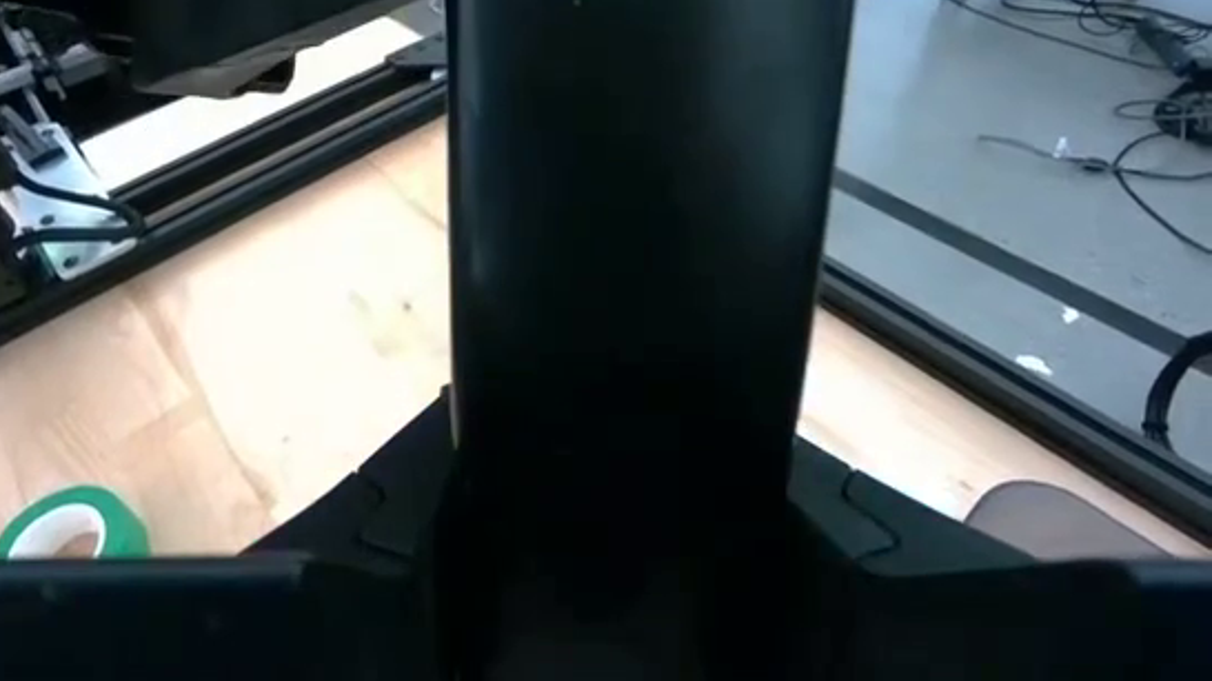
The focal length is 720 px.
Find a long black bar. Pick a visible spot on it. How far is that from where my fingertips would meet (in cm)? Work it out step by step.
Where the fingertips would meet: pixel (575, 408), depth ~ 10.9 cm
Long black bar: pixel (647, 52), depth ~ 6.1 cm
Ahead = object depth - fingertip depth = 6.1 - 10.9 = -4.8 cm
Right of the fingertips ~ 0.1 cm
Down from the fingertips ~ -3.8 cm
Straight-line distance = sqrt(ahead**2 + right**2 + down**2) = sqrt((-4.8)**2 + 0.1**2 + (-3.8)**2) = 6.1 cm
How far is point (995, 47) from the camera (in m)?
2.200
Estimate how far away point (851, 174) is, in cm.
184.8
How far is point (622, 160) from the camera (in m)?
0.064
